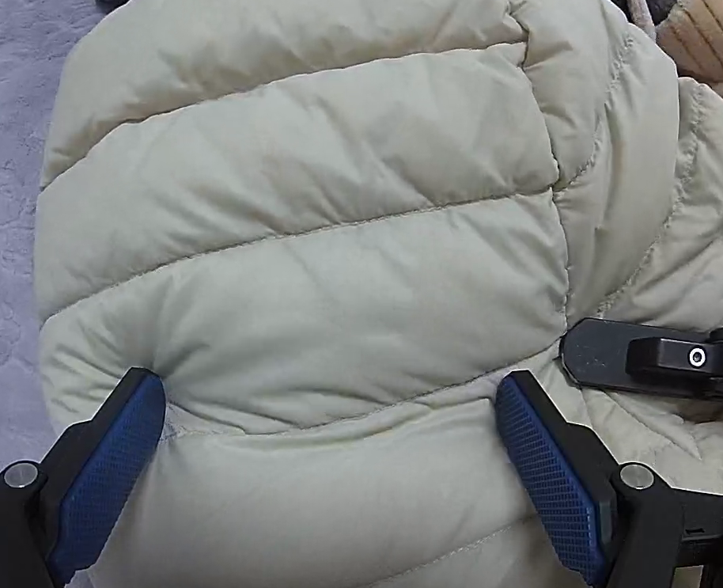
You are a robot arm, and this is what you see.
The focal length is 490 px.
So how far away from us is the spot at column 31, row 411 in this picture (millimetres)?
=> Approximately 157 millimetres
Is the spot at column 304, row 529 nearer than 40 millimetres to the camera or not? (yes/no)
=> No
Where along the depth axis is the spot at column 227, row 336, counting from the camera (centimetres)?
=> Approximately 10.3 centimetres
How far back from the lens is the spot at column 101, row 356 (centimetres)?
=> Approximately 10.8 centimetres
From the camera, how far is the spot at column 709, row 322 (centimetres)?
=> Approximately 12.7 centimetres
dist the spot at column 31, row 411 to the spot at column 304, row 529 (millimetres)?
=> Approximately 132 millimetres
